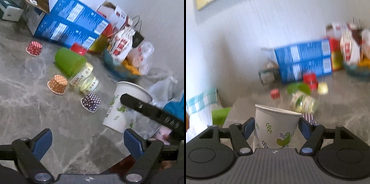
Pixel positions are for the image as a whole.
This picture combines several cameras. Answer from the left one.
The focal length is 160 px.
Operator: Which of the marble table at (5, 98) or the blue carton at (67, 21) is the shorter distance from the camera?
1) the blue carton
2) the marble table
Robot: 2
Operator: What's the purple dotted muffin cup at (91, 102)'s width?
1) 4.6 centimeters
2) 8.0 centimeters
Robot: 1
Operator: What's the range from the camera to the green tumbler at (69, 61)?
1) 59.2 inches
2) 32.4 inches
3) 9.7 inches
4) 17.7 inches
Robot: 4
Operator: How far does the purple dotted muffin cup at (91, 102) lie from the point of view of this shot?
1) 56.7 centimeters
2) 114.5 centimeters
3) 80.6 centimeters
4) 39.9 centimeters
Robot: 4
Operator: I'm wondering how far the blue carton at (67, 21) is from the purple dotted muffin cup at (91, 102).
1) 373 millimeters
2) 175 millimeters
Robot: 1
